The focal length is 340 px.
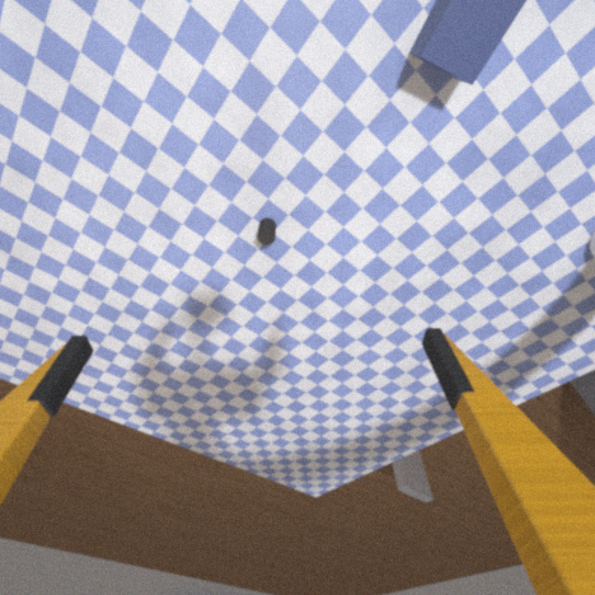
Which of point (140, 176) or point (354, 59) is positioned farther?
point (140, 176)

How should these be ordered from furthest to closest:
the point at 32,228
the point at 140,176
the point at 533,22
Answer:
the point at 32,228
the point at 140,176
the point at 533,22

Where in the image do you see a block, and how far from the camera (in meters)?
(477, 9), 0.241 meters

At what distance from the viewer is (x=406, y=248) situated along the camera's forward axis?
394 mm

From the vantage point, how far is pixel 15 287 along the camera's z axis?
421 millimetres

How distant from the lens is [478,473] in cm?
228.5

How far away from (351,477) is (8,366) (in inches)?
26.53

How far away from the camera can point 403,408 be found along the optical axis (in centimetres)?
58.6

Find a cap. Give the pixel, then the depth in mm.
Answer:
(266, 232), 349 mm

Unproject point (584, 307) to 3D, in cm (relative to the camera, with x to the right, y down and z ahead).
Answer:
(36.4, 1.3, 45.0)

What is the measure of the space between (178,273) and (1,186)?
0.19 m

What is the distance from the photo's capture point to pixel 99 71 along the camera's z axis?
0.29 meters

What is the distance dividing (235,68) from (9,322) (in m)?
0.44

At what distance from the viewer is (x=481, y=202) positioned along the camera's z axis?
1.188 feet

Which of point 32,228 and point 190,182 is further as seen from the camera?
point 32,228

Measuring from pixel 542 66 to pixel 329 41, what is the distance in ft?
0.57

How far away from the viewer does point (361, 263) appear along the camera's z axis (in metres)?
0.41

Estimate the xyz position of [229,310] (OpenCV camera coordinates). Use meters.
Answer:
(-0.090, 0.018, 0.448)

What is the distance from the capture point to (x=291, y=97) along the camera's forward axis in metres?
0.30
